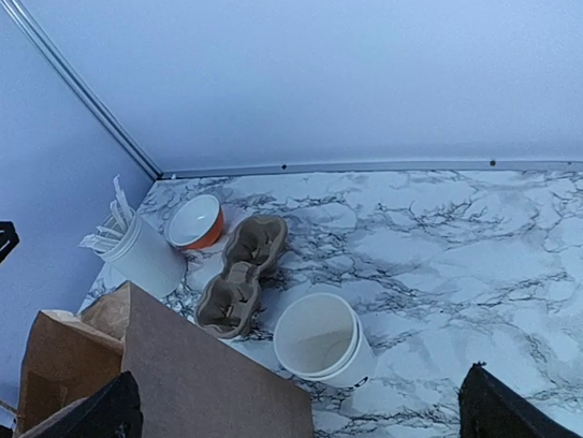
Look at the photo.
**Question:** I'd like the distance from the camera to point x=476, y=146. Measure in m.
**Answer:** It's roughly 0.54 m from the lens.

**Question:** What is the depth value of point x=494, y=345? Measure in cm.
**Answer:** Its depth is about 37 cm.

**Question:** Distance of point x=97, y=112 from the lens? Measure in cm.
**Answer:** Close to 84 cm.

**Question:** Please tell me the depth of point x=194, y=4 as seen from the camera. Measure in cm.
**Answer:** About 51 cm from the camera.

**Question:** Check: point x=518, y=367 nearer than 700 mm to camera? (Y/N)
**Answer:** Y

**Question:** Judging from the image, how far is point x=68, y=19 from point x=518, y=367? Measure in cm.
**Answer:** Estimated: 99 cm.

